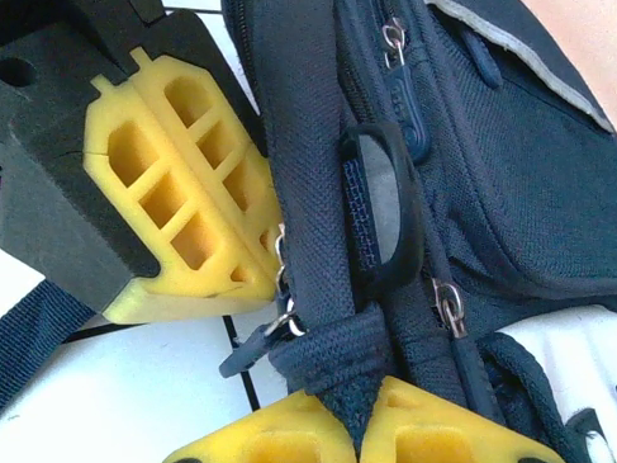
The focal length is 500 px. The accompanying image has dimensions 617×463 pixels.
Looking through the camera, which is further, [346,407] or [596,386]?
[596,386]

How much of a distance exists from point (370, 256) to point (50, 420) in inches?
6.33

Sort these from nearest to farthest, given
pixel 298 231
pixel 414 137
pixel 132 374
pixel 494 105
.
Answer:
pixel 298 231 → pixel 414 137 → pixel 494 105 → pixel 132 374

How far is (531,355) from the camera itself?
152 mm

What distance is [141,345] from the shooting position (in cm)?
22.0

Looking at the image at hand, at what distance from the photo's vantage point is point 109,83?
101mm

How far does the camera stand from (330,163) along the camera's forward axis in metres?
0.100

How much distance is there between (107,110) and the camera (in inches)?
3.91

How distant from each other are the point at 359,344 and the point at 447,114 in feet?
0.306

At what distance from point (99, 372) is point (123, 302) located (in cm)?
12.3

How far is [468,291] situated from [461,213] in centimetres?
2.6

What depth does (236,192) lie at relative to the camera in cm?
12.1

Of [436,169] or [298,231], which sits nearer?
[298,231]

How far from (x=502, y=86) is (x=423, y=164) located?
2.59 inches

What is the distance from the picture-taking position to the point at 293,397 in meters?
0.082

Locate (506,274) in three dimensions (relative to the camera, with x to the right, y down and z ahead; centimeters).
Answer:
(6.2, 1.4, 15.3)

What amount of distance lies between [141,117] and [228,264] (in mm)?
36

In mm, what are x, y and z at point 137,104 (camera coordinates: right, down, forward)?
(-35, -26, 103)

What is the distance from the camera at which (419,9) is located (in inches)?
6.01

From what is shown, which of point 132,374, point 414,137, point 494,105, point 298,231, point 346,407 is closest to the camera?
point 346,407

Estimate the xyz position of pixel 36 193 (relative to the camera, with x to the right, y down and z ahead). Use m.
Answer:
(-0.050, -0.007, 0.095)

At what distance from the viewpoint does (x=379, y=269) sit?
0.315ft
